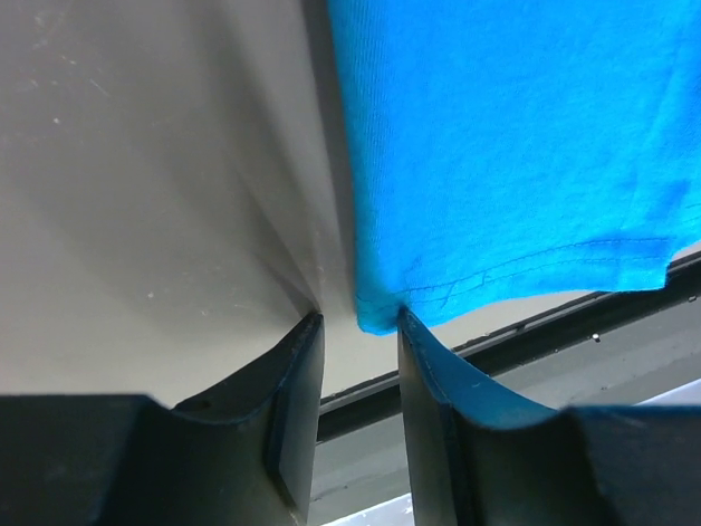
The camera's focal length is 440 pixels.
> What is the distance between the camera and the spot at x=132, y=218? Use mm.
104
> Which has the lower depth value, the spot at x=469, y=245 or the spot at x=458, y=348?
spot at x=469, y=245
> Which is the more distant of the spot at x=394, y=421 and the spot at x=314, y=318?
spot at x=394, y=421
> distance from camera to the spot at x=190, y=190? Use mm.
103
